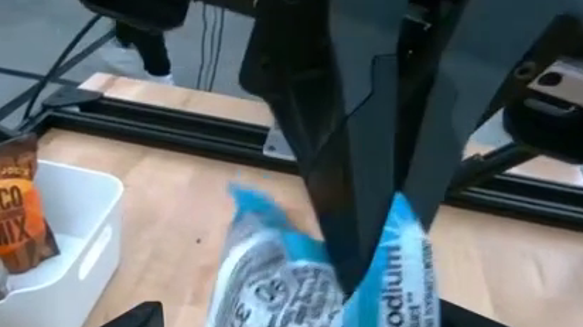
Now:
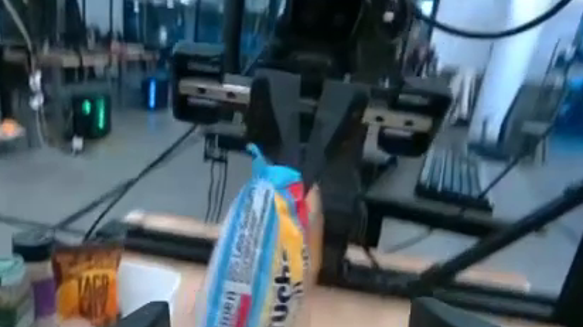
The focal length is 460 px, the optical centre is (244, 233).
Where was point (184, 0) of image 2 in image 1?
out of view
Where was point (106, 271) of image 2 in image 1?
[16, 181]
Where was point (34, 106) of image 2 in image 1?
out of view
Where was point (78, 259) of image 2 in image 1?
out of view
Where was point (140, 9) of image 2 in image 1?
out of view
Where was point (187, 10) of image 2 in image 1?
out of view
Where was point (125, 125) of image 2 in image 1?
out of view
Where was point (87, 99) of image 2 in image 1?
out of view
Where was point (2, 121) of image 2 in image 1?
out of view
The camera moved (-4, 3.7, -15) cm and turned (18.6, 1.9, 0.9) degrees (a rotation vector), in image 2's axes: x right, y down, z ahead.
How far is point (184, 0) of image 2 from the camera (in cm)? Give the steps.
Same point in image 1: out of view, so can't triangulate
Depth ~ 484.7 cm
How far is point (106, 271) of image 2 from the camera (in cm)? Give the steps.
Same point in image 1: (16, 181)
Lens distortion: small
With the camera's turn undone = (16, 181) rotated by (-18.6, -1.9, -0.9) degrees = (-7, 336)
Shift in x = -7 - 106 = -113 px
Pixels from centre = -7 - 244 = -251 px
Depth = (focal length * move right - pixels from centre * move ahead) / shift = (460 * (-4) - (-251) * (-15)) / (-113) = (-1840 - 3765) / (-113) = -5605 / (-113) = 49.6 cm
